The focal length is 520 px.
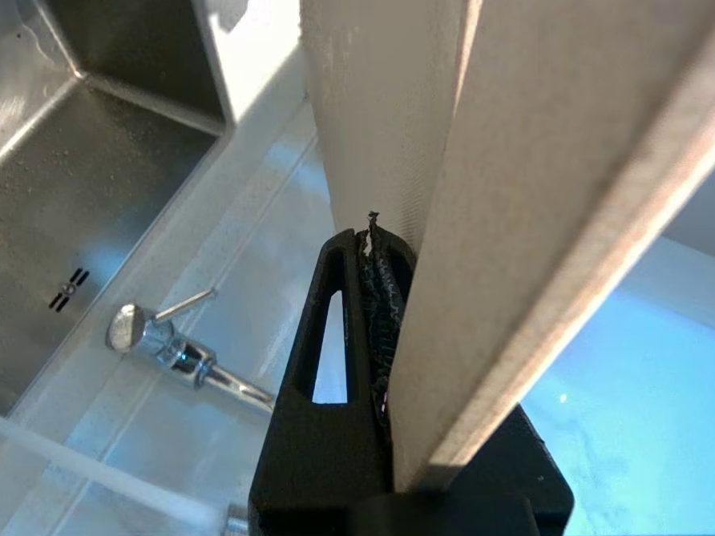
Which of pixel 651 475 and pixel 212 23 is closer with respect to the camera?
pixel 212 23

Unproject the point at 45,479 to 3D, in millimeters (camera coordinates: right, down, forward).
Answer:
(-320, 216, 502)

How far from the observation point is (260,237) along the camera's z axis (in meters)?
0.657

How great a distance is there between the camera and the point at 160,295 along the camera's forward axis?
57.9 centimetres

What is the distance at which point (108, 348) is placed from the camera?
0.522 metres

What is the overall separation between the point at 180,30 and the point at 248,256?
269 millimetres

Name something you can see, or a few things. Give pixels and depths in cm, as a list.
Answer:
- steel sink basin (11, 215): 53.0 cm

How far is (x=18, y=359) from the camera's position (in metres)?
0.472

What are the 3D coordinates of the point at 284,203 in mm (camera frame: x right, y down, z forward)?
(-101, -88, 683)

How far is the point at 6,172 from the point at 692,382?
2.680 ft

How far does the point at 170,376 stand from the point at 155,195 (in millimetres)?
200

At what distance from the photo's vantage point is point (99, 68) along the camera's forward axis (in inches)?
23.26

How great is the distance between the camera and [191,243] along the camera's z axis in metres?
0.602

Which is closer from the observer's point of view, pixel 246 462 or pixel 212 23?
pixel 212 23

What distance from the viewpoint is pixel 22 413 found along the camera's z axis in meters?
0.453

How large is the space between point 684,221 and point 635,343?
0.554 ft

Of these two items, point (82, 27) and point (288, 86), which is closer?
point (82, 27)

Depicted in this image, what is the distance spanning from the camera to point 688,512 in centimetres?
54.4
